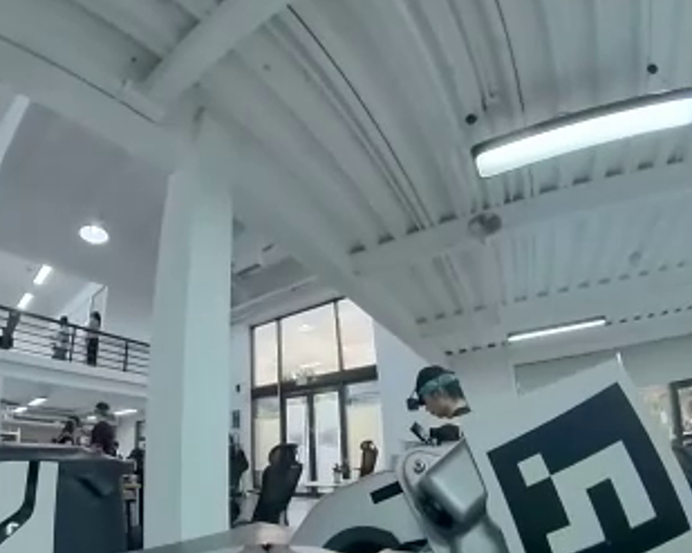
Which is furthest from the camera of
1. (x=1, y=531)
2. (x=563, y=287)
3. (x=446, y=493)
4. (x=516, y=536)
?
(x=563, y=287)

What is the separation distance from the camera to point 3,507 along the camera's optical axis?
0.58m

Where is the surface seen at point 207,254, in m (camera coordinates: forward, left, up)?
(1.313, 0.545, 0.109)

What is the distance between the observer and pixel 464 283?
11.867 feet

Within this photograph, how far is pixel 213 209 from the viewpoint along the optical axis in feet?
4.76

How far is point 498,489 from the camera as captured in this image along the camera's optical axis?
111mm

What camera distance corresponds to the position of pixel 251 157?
186.0cm

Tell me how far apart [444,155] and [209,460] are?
2.06 m

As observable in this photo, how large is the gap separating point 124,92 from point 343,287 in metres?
2.13

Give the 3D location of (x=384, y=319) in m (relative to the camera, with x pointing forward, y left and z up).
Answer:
(3.621, -0.403, -0.433)

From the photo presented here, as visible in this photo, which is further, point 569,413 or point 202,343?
point 202,343

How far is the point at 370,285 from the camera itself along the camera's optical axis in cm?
314.5

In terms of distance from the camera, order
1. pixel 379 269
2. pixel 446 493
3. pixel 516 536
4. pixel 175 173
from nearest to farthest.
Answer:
pixel 516 536 < pixel 446 493 < pixel 175 173 < pixel 379 269

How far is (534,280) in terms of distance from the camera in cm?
366.3

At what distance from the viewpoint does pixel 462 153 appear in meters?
2.12

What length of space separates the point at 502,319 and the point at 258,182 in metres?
3.41

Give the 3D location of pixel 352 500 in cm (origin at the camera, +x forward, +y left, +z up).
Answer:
(15.4, -0.9, -11.5)

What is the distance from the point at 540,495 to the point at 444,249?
103.73 inches

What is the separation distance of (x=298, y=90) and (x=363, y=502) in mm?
1830

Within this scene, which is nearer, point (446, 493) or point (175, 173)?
point (446, 493)

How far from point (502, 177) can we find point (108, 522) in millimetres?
2892

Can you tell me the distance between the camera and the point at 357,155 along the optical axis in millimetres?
2073

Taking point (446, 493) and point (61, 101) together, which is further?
point (61, 101)
